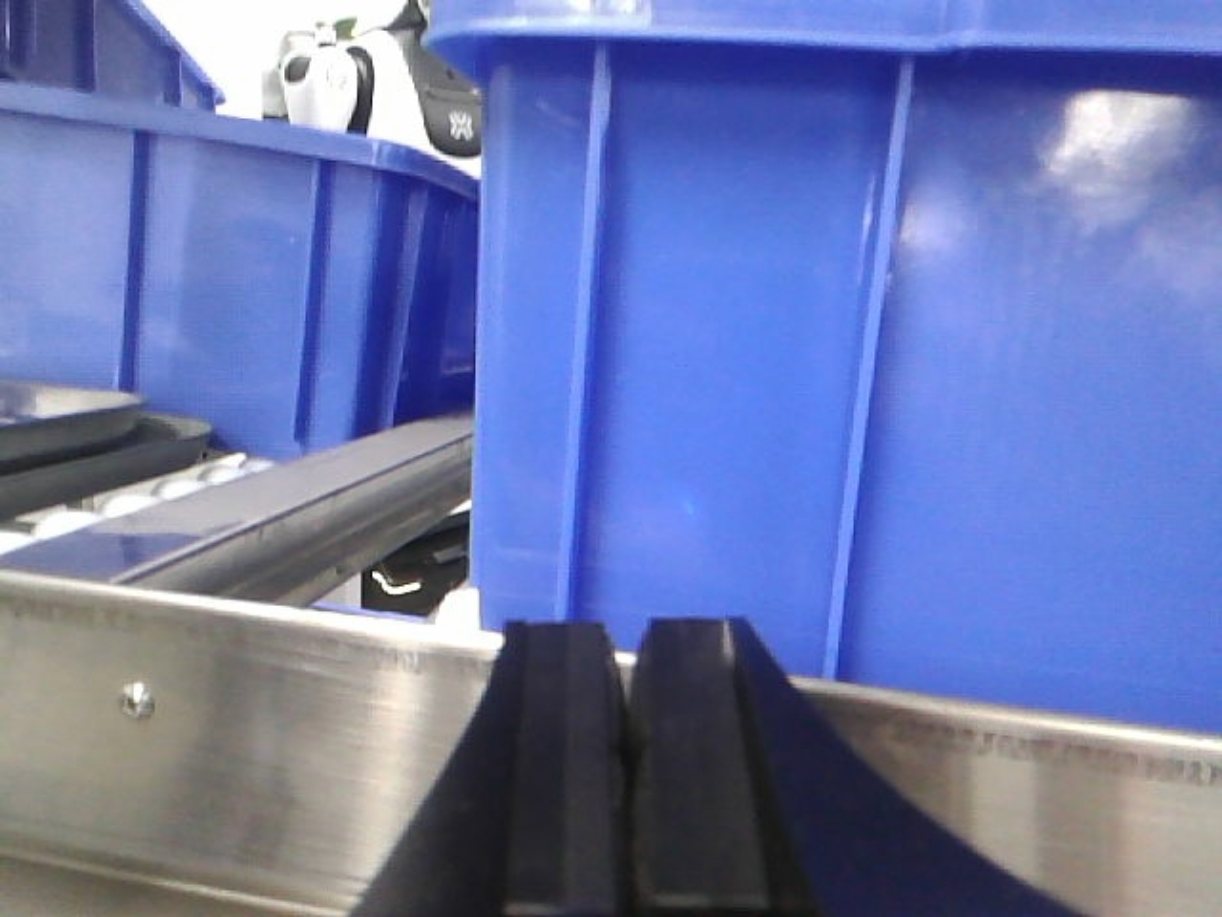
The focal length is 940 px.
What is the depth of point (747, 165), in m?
0.212
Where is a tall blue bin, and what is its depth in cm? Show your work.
Position in the image: (270, 277)
Edge pixels: (208, 420), (254, 123)
Apparent size = √((254 − 208)² + (420 − 123)²) = 301 px
True size ≈ 15.4 cm
Depth = focal length × true size ÷ apparent size = 940 × 15.4 ÷ 301 = 48.1 cm
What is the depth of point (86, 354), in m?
0.502
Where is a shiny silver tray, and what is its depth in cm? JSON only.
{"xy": [214, 755], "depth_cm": 22.1}
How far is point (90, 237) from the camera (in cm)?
48.9
